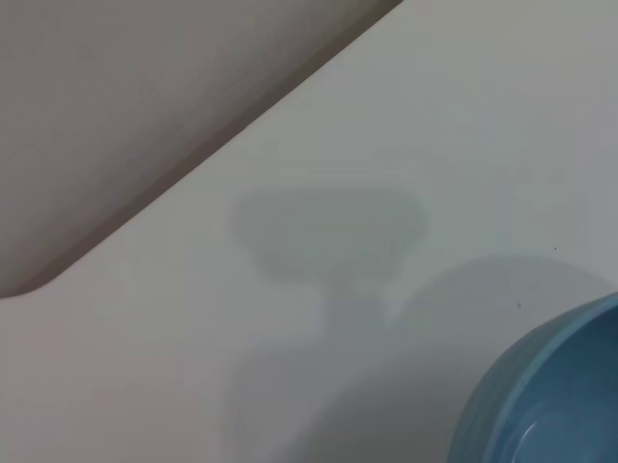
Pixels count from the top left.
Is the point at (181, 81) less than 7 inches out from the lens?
No.

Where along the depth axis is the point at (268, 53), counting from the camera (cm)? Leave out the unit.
38.2

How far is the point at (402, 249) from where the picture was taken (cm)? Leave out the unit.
31.5

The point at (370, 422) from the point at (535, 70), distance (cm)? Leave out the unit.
21.9

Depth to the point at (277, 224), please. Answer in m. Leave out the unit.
0.332

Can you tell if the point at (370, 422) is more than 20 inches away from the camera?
No.

